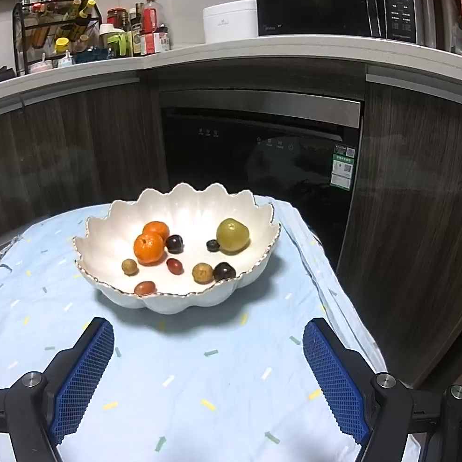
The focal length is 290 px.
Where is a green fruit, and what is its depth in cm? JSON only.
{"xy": [233, 235], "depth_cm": 40.8}
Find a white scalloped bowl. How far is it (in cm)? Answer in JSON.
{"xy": [204, 299], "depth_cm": 29.8}
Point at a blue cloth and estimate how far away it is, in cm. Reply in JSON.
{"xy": [185, 408], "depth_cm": 23.4}
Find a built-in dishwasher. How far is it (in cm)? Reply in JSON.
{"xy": [260, 151], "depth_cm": 62.0}
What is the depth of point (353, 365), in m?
0.08
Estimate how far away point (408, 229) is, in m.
0.43
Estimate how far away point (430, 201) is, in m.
0.38
